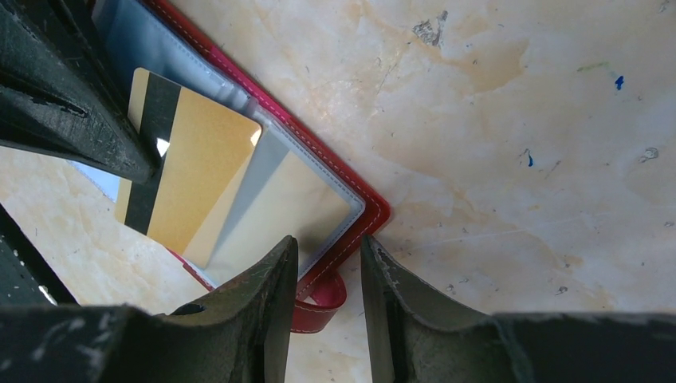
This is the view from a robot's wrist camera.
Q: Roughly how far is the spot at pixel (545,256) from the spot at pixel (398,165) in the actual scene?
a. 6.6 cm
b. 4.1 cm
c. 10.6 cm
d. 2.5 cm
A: a
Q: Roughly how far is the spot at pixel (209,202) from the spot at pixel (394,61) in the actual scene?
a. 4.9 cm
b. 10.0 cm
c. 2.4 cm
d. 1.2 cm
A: b
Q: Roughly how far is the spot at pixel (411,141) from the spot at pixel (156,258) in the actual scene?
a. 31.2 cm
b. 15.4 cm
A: b
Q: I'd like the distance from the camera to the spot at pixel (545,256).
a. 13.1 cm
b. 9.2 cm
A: a
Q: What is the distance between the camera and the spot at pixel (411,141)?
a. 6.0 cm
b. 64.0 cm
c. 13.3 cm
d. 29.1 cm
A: c
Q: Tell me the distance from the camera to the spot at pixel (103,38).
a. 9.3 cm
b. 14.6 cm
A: b
